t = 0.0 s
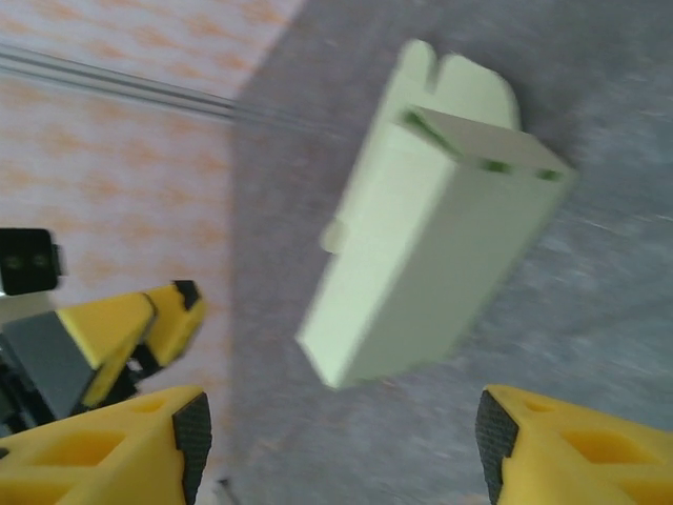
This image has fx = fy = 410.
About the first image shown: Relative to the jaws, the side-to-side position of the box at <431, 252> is 4.2 centimeters to the right.
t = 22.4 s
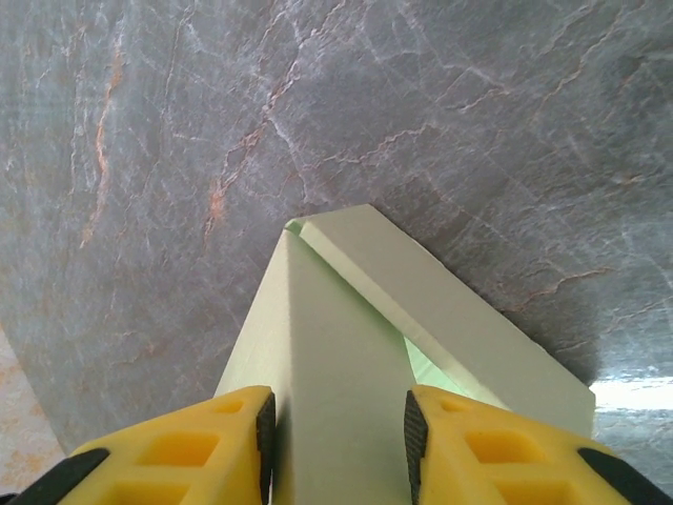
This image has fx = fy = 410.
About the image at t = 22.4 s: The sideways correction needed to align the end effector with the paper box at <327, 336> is 0.4 centimeters to the left.
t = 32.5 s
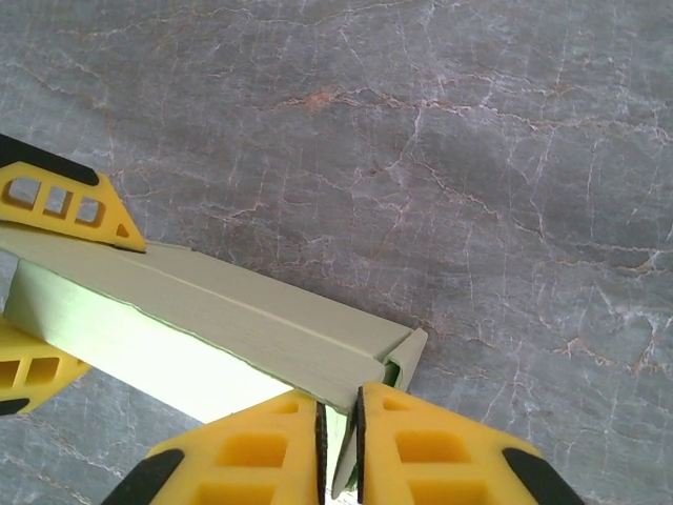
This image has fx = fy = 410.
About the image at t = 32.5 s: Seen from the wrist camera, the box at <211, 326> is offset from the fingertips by 3.3 centimeters to the left.
